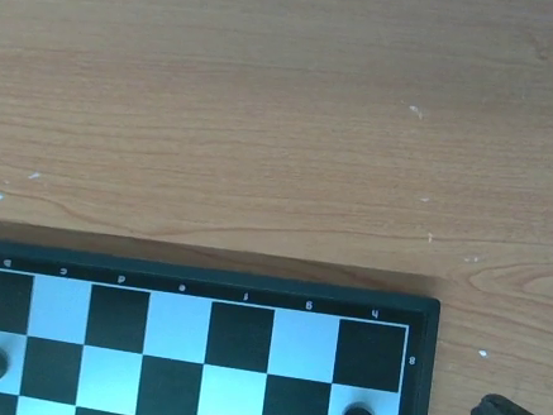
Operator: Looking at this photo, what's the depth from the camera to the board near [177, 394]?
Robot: Approx. 23.8cm
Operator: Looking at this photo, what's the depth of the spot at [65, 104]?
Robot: Approx. 27.3cm
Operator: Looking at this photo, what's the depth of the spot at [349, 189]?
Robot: Approx. 26.5cm
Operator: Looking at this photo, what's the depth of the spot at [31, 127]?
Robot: Approx. 27.2cm
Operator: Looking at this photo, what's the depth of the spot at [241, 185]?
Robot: Approx. 26.6cm
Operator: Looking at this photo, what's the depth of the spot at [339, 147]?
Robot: Approx. 26.7cm
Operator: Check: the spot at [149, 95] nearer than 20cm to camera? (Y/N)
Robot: N
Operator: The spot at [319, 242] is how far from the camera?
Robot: Approx. 26.2cm
